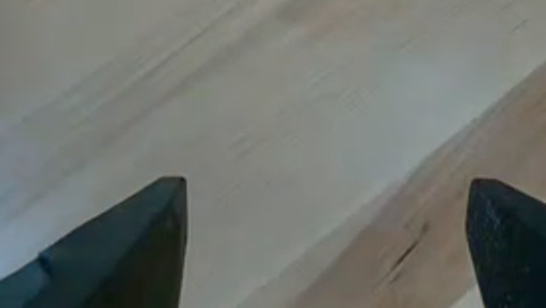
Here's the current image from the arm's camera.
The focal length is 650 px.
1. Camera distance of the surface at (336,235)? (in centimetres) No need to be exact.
21 centimetres.
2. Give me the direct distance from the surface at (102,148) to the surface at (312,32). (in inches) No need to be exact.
3 inches.
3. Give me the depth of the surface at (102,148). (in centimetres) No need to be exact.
20 centimetres.
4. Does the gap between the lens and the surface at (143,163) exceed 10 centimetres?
Yes.
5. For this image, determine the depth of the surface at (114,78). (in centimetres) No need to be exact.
20 centimetres.
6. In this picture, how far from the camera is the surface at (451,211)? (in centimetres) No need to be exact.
22 centimetres.
